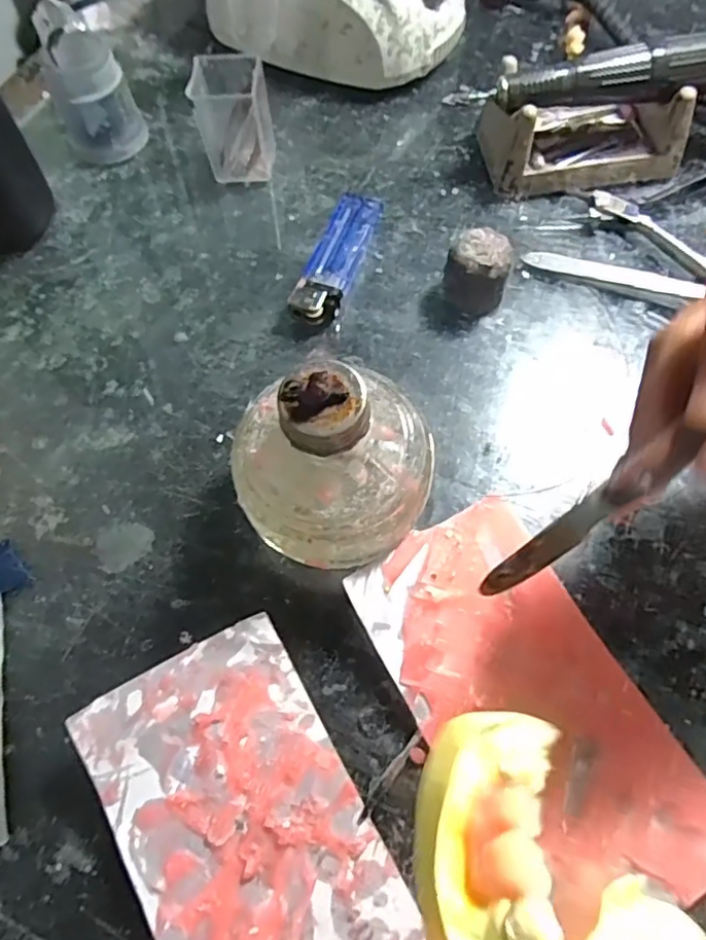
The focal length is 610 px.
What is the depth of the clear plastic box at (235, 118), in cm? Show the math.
Endpoints: (220, 53), (240, 183)
Real size ≈ 7.1 cm
Apparent size = √((240 − 220)² + (183 − 53)²) = 132 px
Distance = focal length × real size / apparent size = 610 × 7.1 / 132 = 32.8 cm
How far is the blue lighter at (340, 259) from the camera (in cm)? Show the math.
Endpoints: (367, 197), (305, 323)
Real size ≈ 7.2 cm
Apparent size = √((367 − 305)² + (323 − 197)²) = 140 px
Distance = focal length × real size / apparent size = 610 × 7.2 / 140 = 31.4 cm
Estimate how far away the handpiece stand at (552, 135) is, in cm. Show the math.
Endpoints: (477, 145), (690, 131)
Real size ≈ 11.5 cm
Apparent size = √((690 − 477)² + (145 − 131)²) = 213 px
Distance = focal length × real size / apparent size = 610 × 11.5 / 213 = 32.9 cm
